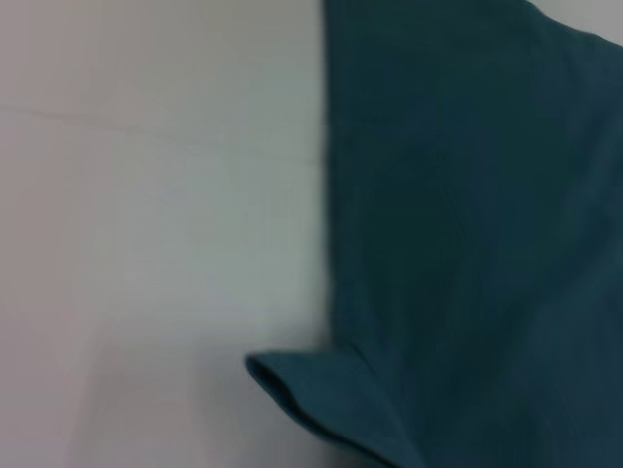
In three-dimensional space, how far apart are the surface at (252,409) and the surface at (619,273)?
0.298 m

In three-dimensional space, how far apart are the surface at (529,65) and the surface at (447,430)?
0.376 m

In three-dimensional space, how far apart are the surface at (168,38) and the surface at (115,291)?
0.197 m

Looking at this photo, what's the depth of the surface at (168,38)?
0.406 m

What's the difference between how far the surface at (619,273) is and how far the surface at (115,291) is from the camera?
0.139 m

